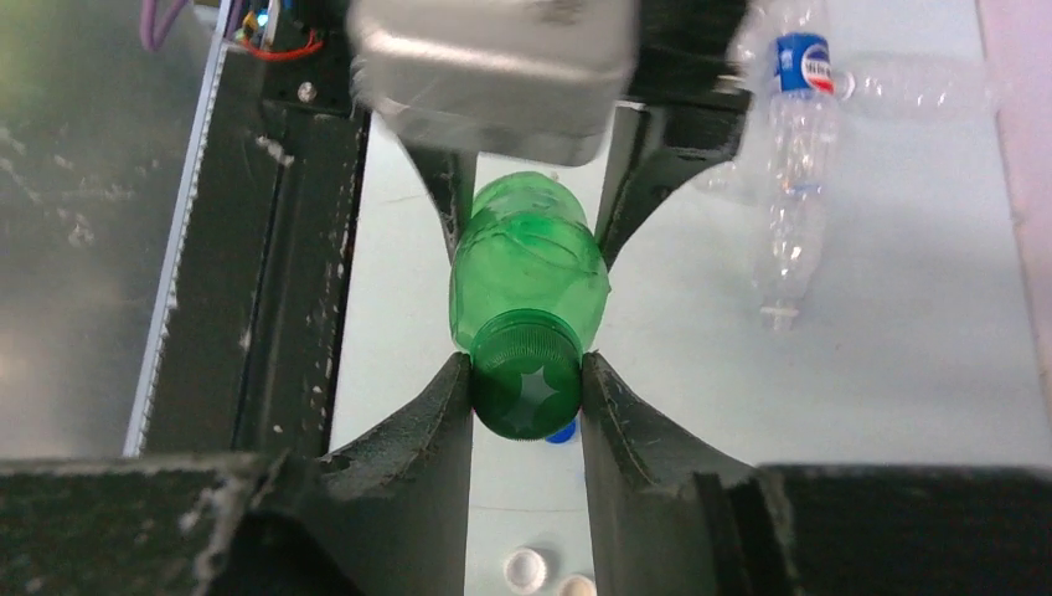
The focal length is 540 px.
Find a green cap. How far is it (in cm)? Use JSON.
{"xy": [524, 348], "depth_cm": 13.6}
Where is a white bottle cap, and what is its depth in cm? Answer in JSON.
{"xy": [524, 564], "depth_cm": 40.9}
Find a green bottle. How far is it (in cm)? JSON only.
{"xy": [527, 279], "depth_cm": 16.6}
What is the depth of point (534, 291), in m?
0.164
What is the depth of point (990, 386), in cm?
54.6
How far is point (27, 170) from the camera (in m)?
0.392
